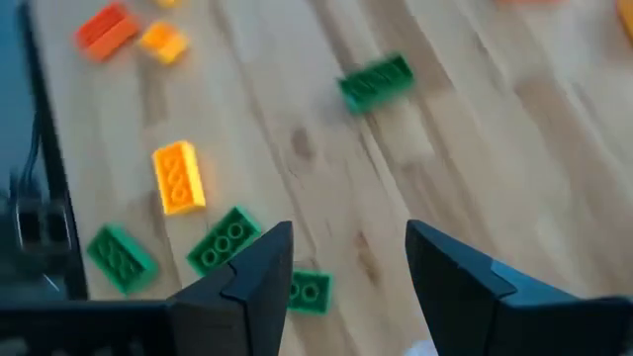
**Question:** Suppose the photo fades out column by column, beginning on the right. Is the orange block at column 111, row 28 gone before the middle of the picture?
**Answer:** No

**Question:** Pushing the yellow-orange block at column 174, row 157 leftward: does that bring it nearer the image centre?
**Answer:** No

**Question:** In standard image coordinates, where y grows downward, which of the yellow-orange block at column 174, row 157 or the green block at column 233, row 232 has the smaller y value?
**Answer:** The yellow-orange block

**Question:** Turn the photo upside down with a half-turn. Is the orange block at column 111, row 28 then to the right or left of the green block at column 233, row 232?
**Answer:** Right

